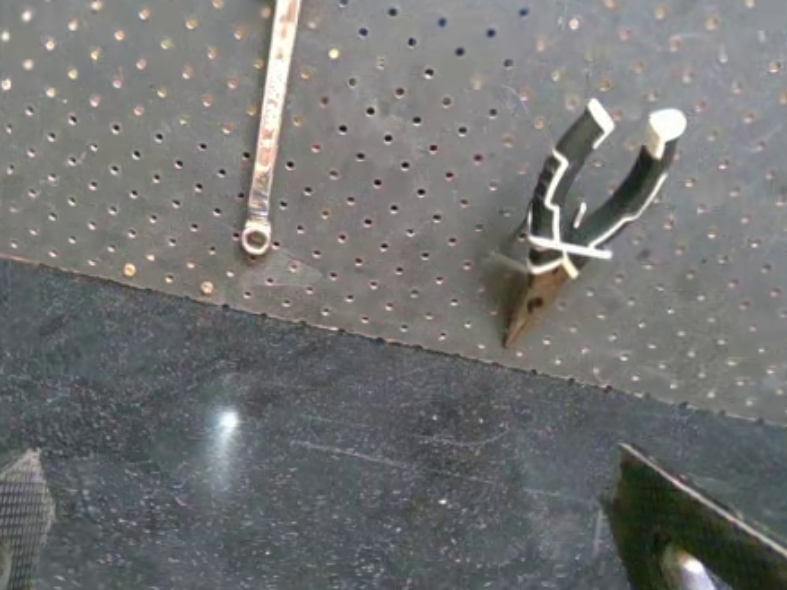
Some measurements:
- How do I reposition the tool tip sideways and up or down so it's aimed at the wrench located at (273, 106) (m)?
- 0.039 meters to the left, then 0.012 meters up
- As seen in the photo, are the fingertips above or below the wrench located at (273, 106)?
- below
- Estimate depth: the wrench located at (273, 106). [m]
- 0.317 meters
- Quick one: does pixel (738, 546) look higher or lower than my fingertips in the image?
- lower
